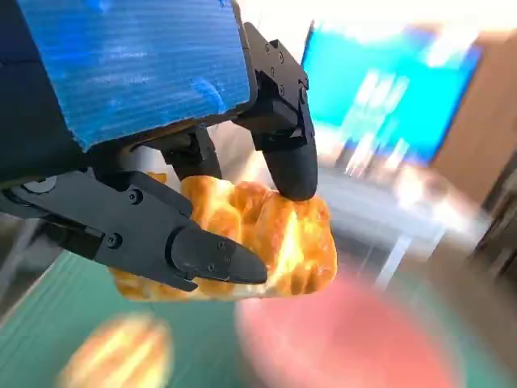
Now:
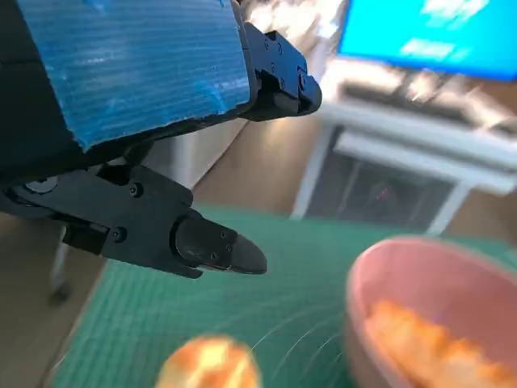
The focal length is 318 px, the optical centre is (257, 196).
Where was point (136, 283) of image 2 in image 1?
[68, 294]
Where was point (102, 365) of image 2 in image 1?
[17, 359]
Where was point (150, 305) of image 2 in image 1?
[77, 313]
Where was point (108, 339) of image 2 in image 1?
[29, 338]
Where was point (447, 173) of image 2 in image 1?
[380, 236]
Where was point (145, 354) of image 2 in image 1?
[63, 352]
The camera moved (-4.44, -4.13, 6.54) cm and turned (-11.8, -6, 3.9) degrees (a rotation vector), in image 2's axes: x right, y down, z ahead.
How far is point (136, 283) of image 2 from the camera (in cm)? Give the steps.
Match in image 1: (68, 294)
Lens distortion: small
Corrected for the turn = (68, 294) rotated by (11.8, 6, -3.9) degrees = (122, 233)
Shift in y = 233 - 283 = -50 px
Pixels from centre = 233 - 196 = 37 px
Depth = (focal length * move down - pixels from centre * move ahead) / shift = (318 * (-4.13) - 37 * 6.54) / (-50) = (-1313.34 - 241.98) / (-50) = -1555.32 / (-50) = 31.1 cm
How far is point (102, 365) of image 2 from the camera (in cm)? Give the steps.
Match in image 1: (17, 359)
Lens distortion: small
Corrected for the turn = (17, 359) rotated by (11.8, 6, -3.9) degrees = (89, 288)
Shift in y = 288 - 365 = -77 px
Pixels from centre = 288 - 196 = 92 px
Depth = (focal length * move down - pixels from centre * move ahead) / shift = (318 * (-4.13) - 92 * 6.54) / (-77) = (-1313.34 - 601.68) / (-77) = -1915.02 / (-77) = 24.9 cm
